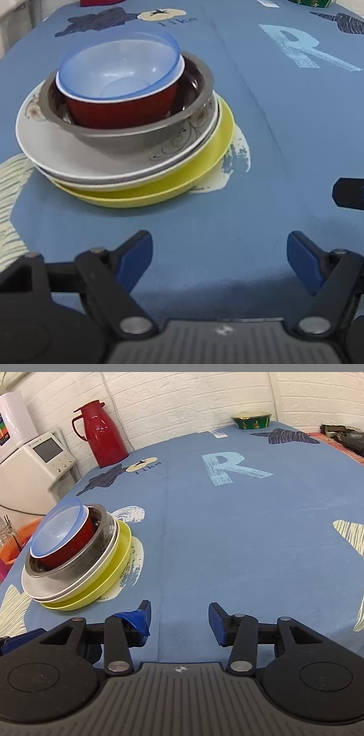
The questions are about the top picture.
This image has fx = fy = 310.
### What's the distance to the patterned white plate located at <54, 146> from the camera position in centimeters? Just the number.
23

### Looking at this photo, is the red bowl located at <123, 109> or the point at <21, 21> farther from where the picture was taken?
point at <21, 21>

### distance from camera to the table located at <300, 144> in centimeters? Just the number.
27

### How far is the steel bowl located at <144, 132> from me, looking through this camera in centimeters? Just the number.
20

